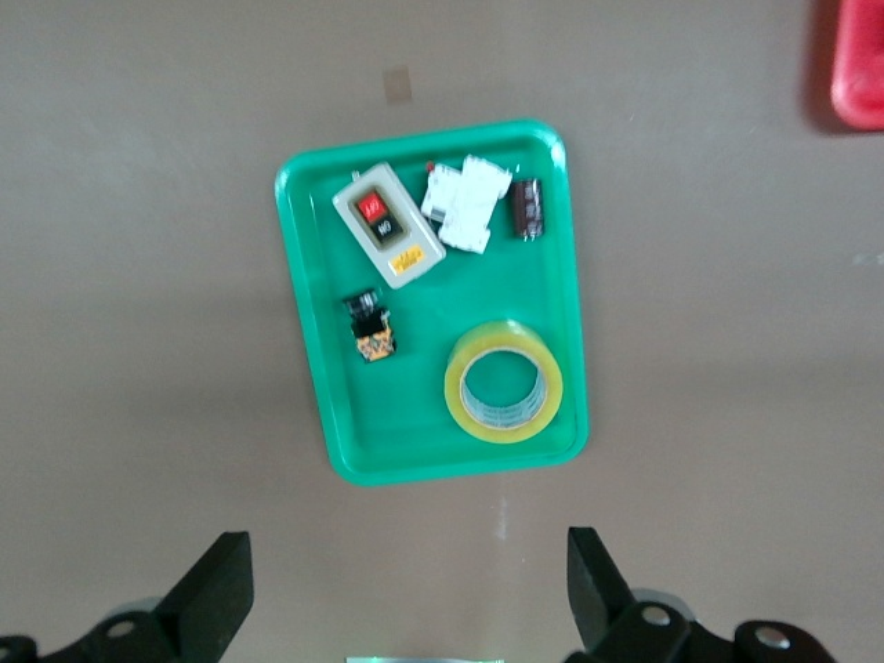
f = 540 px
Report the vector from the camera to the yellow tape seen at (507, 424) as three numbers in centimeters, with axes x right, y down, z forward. (5.8, 8.4, 51.5)
